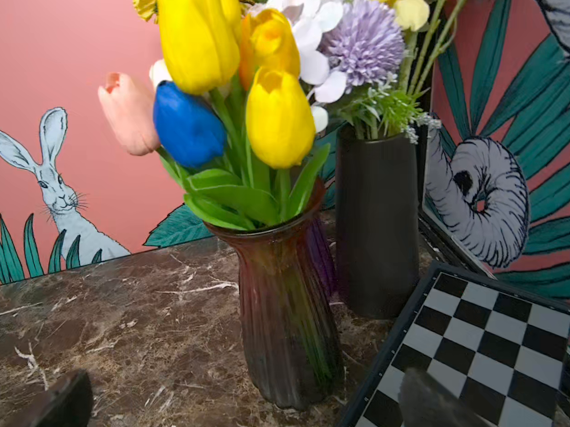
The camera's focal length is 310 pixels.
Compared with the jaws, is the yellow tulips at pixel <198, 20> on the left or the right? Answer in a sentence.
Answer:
The lateral correction needed for the yellow tulips at pixel <198, 20> is to the left.
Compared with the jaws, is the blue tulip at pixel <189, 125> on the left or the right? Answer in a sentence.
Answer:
The lateral correction needed for the blue tulip at pixel <189, 125> is to the left.
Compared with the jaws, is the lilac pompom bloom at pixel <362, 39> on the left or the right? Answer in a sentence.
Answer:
The lateral correction needed for the lilac pompom bloom at pixel <362, 39> is to the right.
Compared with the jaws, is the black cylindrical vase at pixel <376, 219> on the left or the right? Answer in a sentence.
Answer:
The lateral correction needed for the black cylindrical vase at pixel <376, 219> is to the right.
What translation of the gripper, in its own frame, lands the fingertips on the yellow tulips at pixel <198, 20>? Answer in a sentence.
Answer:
Measured from the fingertips in the end effector's frame, the yellow tulips at pixel <198, 20> lies 2.2 centimetres to the left, 9.6 centimetres up and 9.6 centimetres forward.
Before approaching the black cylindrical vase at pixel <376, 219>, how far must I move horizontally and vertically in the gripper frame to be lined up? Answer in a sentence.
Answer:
Aligning the claw with the black cylindrical vase at pixel <376, 219> in the gripper frame takes 13.5 centimetres to the right and 6.4 centimetres down.
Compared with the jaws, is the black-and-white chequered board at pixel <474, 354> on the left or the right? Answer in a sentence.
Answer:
The lateral correction needed for the black-and-white chequered board at pixel <474, 354> is to the right.
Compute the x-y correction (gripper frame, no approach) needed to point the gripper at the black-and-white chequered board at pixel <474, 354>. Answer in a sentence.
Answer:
Aligning the claw with the black-and-white chequered board at pixel <474, 354> in the gripper's own frame takes 21.4 centimetres to the right and 15.3 centimetres down.
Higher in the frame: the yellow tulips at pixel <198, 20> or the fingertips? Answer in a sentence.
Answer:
The yellow tulips at pixel <198, 20> is higher in the frame.
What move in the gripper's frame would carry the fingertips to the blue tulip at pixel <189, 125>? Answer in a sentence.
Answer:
In the end effector's own frame, reaching the blue tulip at pixel <189, 125> takes a move of 3.0 centimetres to the left, 5.1 centimetres up and 10.1 centimetres forward.
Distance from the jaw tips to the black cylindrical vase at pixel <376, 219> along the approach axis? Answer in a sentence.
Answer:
Projected onto the approach axis, the distance from the fingertips to the black cylindrical vase at pixel <376, 219> comes to 21.7 centimetres.
